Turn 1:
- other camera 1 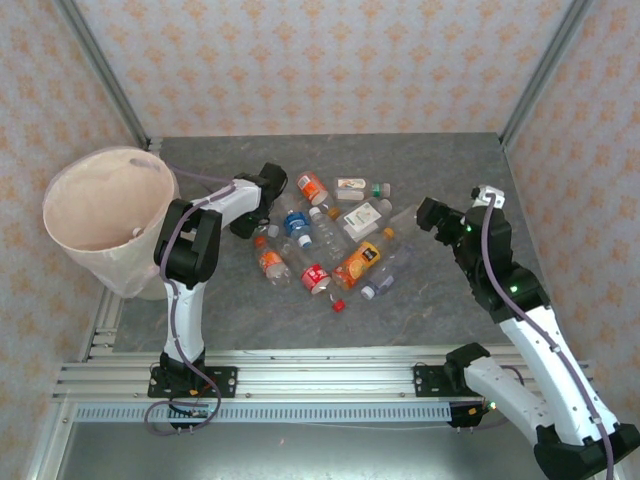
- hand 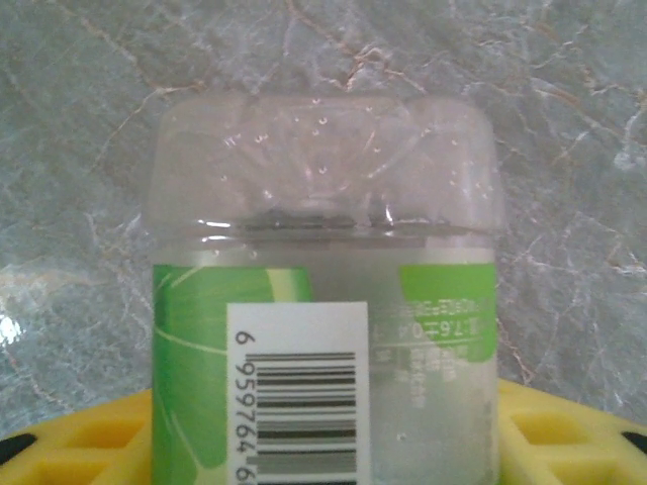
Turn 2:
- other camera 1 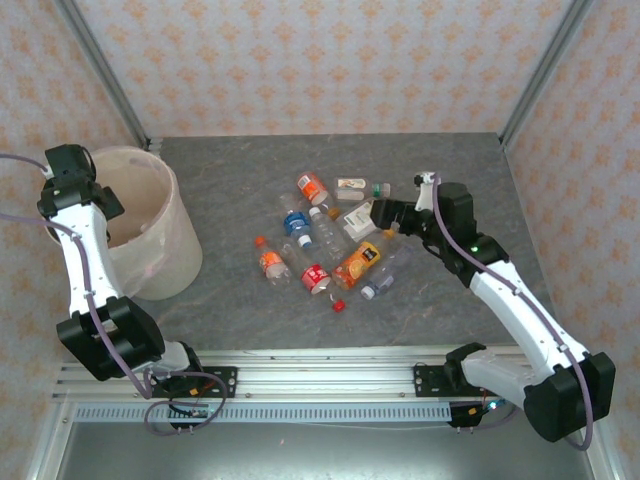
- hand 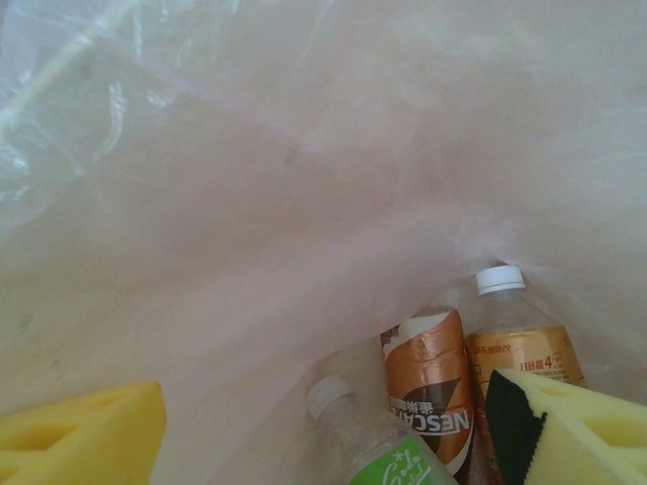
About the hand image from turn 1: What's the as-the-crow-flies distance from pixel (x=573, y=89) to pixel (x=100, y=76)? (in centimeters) 13.6 cm.
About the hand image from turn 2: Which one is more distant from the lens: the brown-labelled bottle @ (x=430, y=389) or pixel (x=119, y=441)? The brown-labelled bottle @ (x=430, y=389).
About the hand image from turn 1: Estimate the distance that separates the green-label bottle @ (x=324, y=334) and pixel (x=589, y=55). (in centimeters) 12.5 cm.
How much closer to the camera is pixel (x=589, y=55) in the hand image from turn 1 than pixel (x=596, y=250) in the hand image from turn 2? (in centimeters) 18.7 cm.
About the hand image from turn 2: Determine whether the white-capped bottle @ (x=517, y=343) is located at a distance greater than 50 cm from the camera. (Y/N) N.
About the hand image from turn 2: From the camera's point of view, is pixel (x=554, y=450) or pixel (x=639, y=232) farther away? Pixel (x=639, y=232).
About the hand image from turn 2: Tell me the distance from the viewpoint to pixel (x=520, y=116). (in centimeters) 34.7 cm.
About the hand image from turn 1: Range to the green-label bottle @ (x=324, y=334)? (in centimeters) 5.5 cm.
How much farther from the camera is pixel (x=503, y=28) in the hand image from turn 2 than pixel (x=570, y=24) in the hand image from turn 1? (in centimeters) 19.9 cm.
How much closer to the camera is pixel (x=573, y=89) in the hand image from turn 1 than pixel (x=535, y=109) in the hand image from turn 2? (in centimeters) 22.8 cm.
